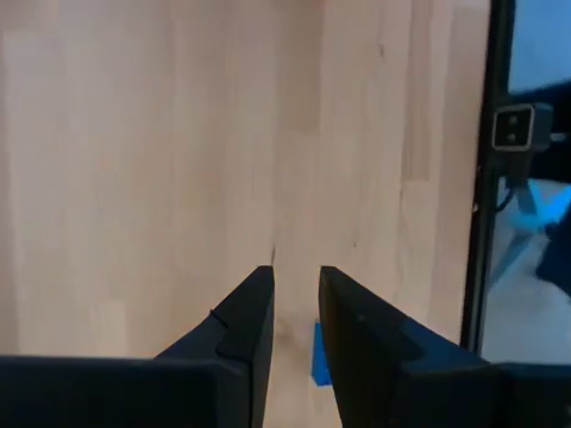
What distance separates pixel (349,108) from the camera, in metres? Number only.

0.397

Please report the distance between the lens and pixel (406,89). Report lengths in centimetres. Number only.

41.2

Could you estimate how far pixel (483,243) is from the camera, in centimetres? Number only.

45.6

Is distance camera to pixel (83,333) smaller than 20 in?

Yes.

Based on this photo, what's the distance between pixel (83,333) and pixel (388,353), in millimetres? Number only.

365

